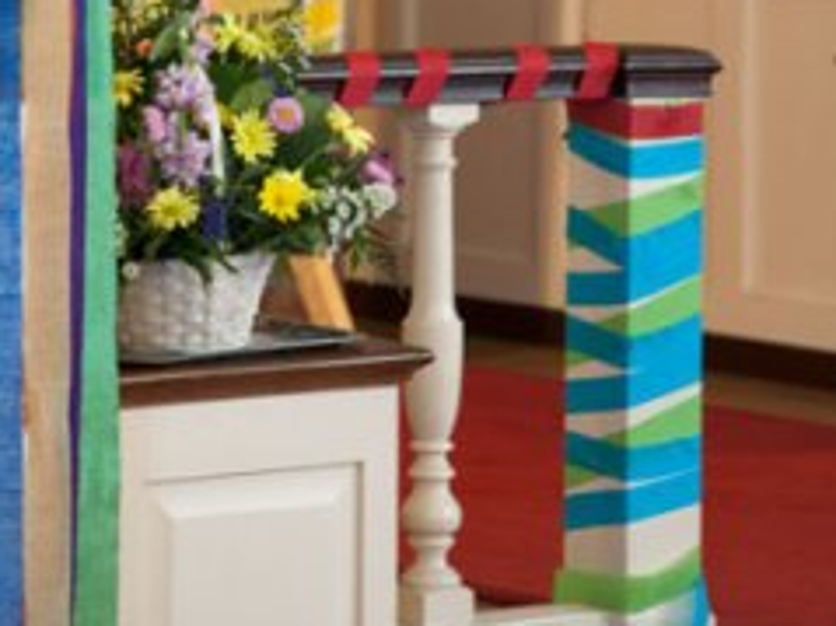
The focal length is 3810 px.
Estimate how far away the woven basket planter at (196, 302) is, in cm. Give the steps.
Opposite edges: (118, 315), (262, 304)
Physical size ≈ 15.8 cm
Apparent size = √((262 − 118)² + (315 − 304)²) = 144 px
Distance = focal length × physical size ÷ apparent size = 3810 × 15.8 ÷ 144 = 418.0 cm
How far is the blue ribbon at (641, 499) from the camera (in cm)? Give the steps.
Opposite edges: (562, 504), (703, 495)
Physical size ≈ 17.4 cm
Apparent size = √((703 − 562)² + (504 − 495)²) = 141 px
Distance = focal length × physical size ÷ apparent size = 3810 × 17.4 ÷ 141 = 470.2 cm
